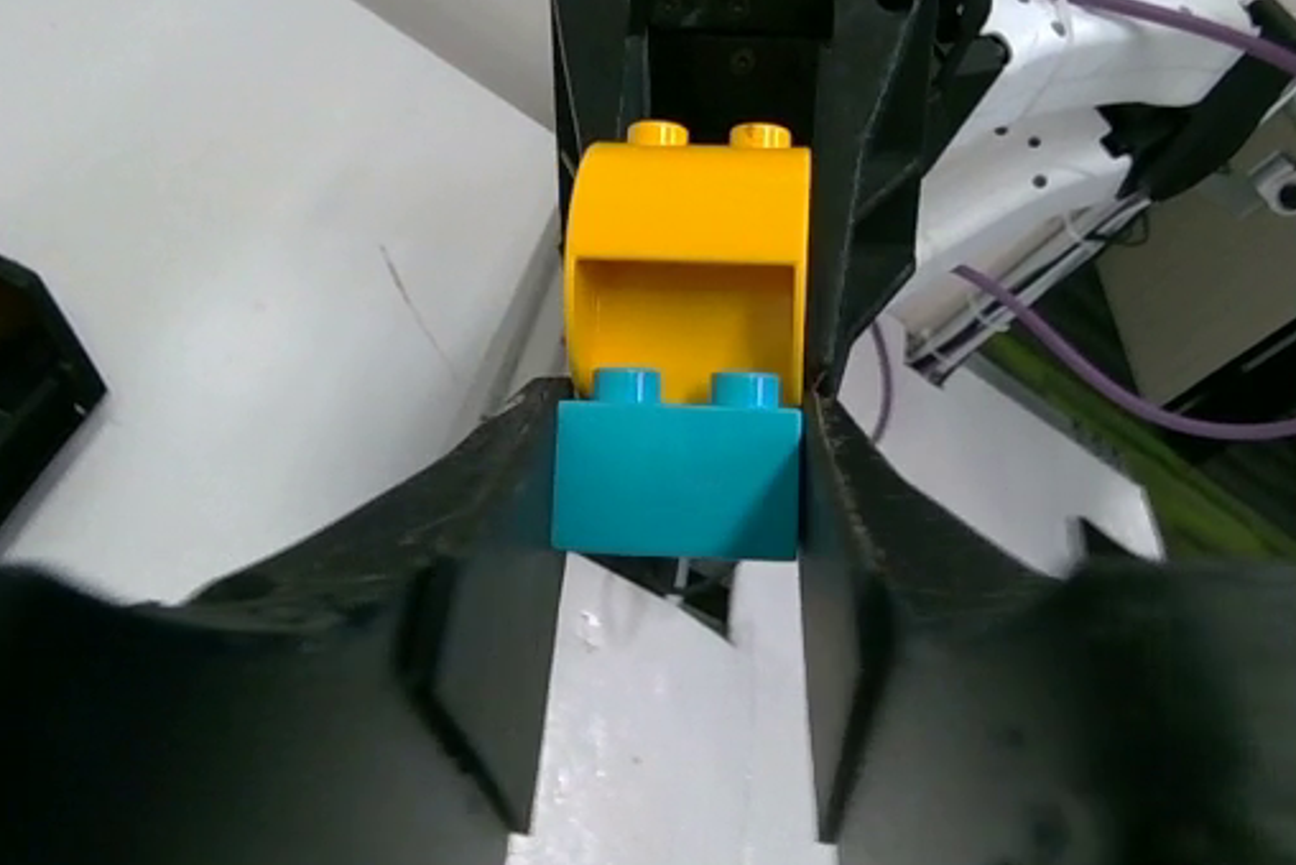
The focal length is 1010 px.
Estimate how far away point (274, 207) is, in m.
0.565
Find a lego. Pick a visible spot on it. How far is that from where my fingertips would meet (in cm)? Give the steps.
Where the fingertips would meet: at (681, 412), depth ≈ 14.9 cm
Lego: at (656, 475), depth ≈ 12.5 cm
Forward = object depth - fingertip depth = 12.5 - 14.9 = -2.4 cm
Right of the fingertips ≈ -0.2 cm
Down from the fingertips ≈ 0.5 cm
Total distance = √(forward² + right² + down²) = √((-2.4)² + (-0.2)² + 0.5²) = 2.5 cm
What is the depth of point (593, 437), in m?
0.126
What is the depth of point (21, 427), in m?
0.368
